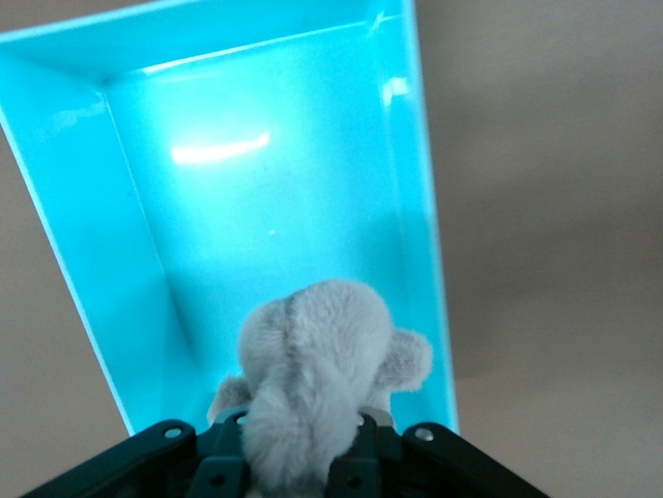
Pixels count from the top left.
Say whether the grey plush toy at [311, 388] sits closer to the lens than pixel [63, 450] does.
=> yes
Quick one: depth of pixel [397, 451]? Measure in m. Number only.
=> 0.112
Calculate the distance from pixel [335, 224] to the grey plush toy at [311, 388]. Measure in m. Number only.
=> 0.247
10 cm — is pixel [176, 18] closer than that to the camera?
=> no
